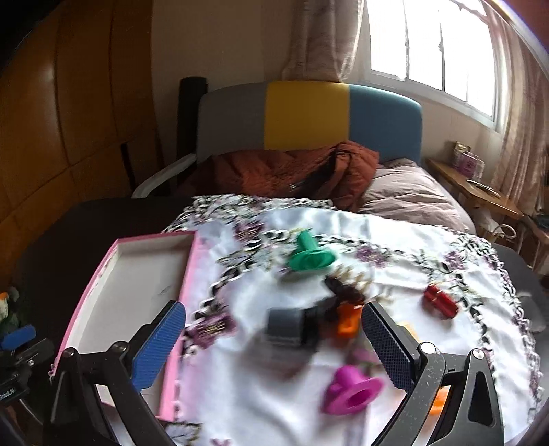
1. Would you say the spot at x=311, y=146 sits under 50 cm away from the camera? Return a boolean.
False
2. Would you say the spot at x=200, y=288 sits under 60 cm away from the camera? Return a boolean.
True
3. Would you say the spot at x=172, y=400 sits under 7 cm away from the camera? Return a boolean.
False
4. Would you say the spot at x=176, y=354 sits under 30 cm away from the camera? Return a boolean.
True
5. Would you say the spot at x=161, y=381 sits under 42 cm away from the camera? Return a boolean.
True
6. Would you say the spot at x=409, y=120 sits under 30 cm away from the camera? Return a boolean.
False
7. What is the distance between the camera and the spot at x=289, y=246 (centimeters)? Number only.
35.6
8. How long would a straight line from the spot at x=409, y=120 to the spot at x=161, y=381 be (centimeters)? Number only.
113.8
